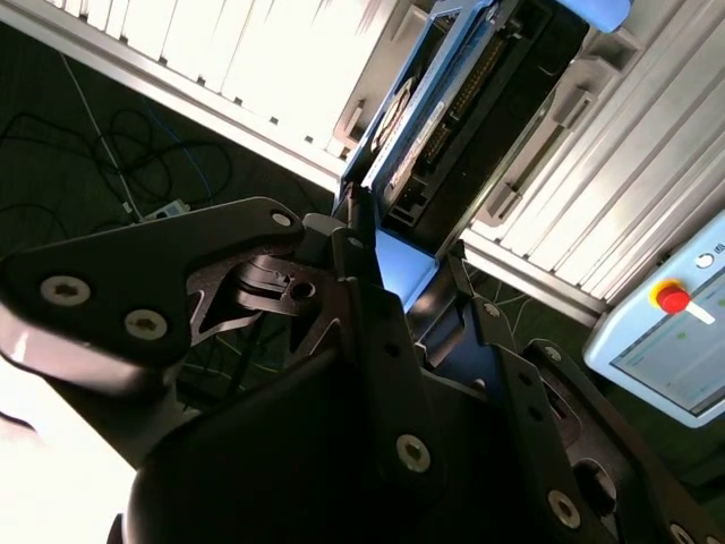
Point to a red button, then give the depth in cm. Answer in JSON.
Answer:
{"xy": [674, 302], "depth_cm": 47.5}

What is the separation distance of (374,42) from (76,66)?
1180 millimetres

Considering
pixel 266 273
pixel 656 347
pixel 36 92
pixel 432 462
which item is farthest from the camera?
pixel 36 92

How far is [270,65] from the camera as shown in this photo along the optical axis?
43.3 centimetres

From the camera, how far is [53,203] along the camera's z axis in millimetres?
1396

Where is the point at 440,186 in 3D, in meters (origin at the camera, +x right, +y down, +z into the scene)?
(0.024, -0.025, 0.135)

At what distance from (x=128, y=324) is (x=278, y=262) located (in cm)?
4.3

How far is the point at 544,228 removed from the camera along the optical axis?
1.641 feet

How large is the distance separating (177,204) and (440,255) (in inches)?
55.24

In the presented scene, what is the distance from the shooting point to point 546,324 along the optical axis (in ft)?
5.186

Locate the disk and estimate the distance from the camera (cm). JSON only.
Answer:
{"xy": [442, 107], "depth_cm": 13.1}

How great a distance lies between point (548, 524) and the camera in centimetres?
6.6

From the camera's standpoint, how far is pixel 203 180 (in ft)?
4.462

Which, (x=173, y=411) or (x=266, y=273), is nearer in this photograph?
(x=173, y=411)

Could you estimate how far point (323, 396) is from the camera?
0.077 metres

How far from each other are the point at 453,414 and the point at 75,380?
64 millimetres

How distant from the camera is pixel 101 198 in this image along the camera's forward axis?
4.557 ft

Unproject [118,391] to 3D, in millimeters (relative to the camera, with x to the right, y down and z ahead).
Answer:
(-35, 18, 65)

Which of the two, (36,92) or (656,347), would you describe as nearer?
(656,347)
